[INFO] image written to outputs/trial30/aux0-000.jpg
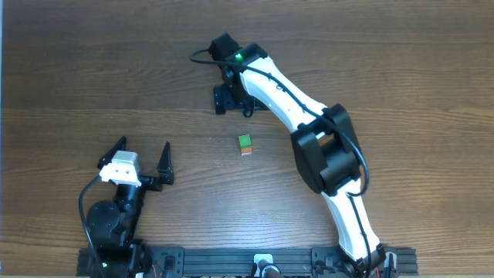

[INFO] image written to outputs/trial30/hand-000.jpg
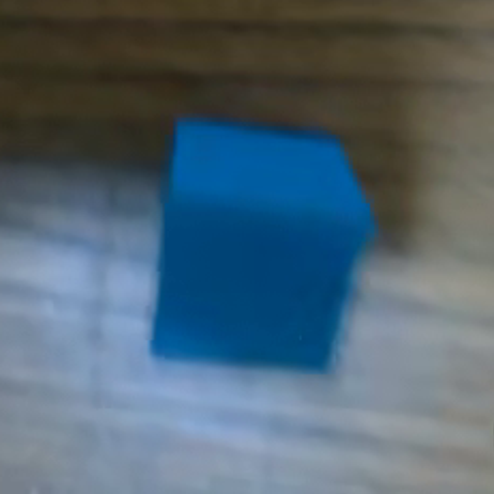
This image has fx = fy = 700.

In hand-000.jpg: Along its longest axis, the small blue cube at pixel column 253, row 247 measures 3.6cm.
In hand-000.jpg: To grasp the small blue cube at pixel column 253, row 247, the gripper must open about 2.5cm.
